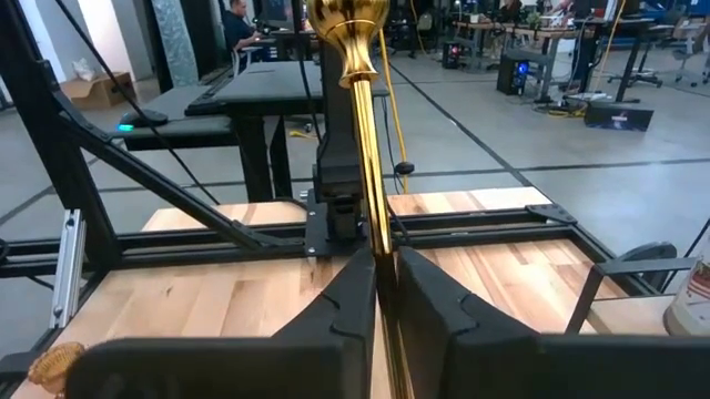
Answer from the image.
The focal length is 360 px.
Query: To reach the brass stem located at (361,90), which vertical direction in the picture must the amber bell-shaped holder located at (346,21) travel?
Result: down
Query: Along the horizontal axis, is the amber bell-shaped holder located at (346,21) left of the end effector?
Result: Yes
